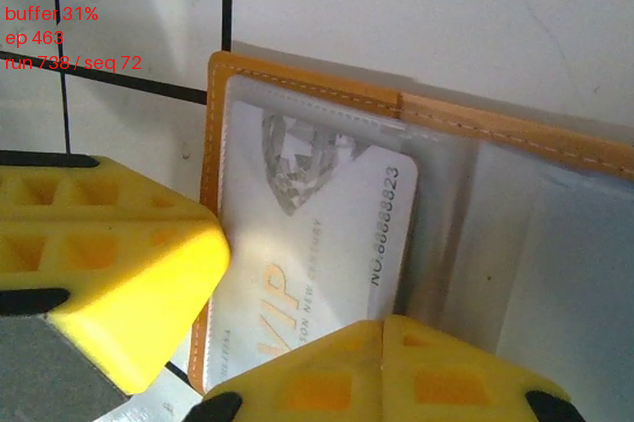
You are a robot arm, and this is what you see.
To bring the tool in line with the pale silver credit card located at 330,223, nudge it left.
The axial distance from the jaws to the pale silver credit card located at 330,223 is 0.6 inches.
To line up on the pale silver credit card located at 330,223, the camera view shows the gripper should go up.
